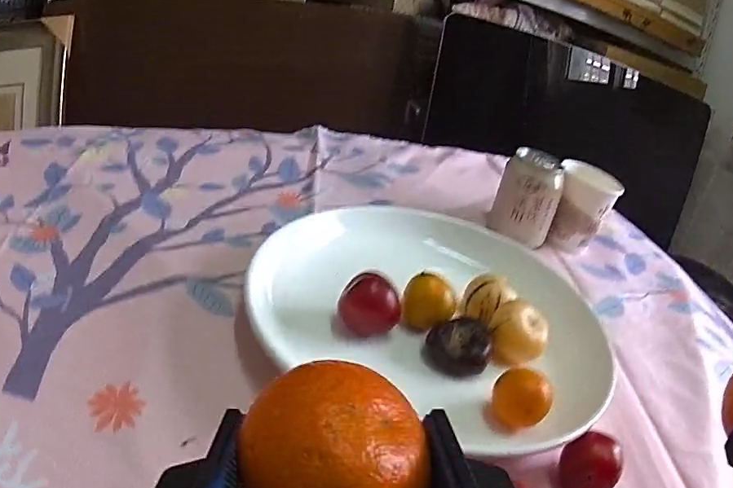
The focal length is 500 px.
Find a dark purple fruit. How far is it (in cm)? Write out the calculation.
Location: (456, 346)
Opposite edges: (424, 347), (491, 347)
Span in the image = 491 - 424 = 67 px
True span ≈ 4.3 cm
Distance = focal length · true span / span in the image = 500 · 4.3 / 67 = 32.1 cm
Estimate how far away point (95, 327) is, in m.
0.295
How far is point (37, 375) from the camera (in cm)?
25.4
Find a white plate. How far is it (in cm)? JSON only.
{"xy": [298, 276], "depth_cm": 35.3}
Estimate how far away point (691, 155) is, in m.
1.235
